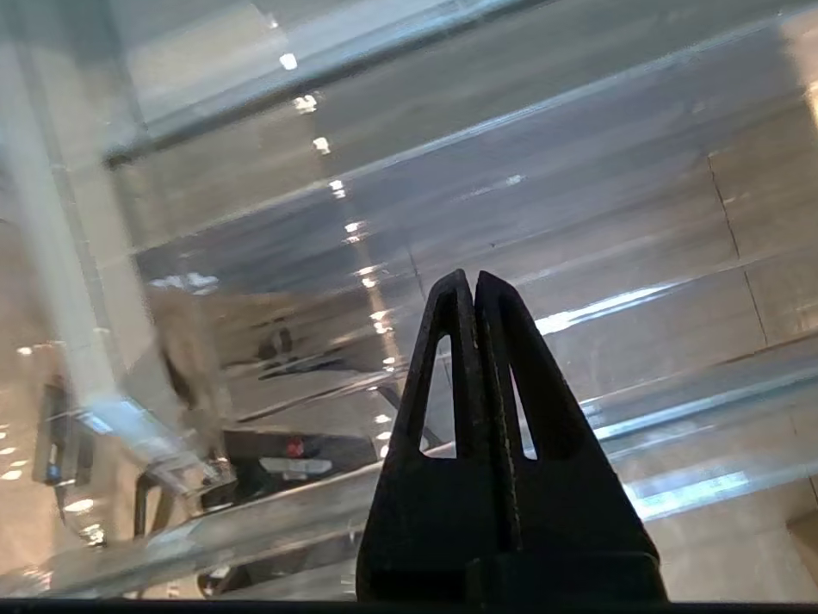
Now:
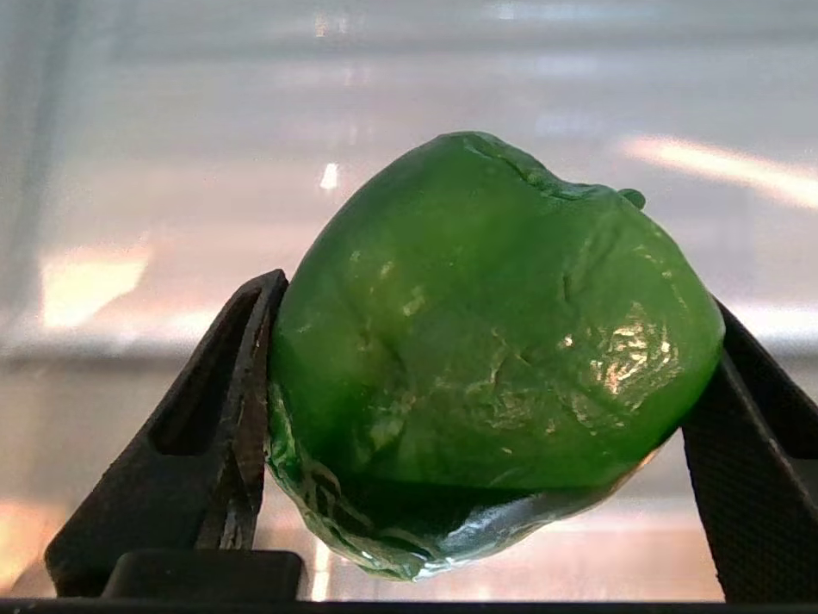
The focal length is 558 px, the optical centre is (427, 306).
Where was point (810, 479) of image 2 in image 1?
on the gripper
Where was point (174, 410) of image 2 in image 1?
on the gripper
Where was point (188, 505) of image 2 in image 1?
on the gripper
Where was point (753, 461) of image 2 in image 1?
on the gripper
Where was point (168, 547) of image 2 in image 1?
on the gripper
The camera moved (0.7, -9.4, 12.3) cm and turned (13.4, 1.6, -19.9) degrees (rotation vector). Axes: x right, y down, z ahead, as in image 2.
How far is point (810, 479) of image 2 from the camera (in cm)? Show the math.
Same point in image 1: it moves with the camera, so can't triangulate
Depth by eye ≈ 7.5 cm
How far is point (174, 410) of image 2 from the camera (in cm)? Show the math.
Same point in image 1: it moves with the camera, so can't triangulate
Depth by eye ≈ 8.2 cm
